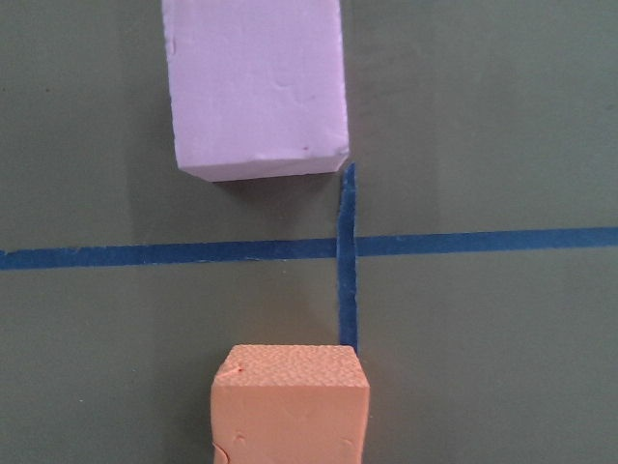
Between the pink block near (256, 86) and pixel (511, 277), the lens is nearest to the pink block near (256, 86).
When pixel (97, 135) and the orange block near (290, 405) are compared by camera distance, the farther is pixel (97, 135).
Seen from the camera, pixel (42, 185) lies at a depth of 21.6 cm.
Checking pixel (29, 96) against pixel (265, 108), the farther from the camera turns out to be pixel (29, 96).
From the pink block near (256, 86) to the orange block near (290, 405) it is 11.4 cm.
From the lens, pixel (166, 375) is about 22.0 cm away.
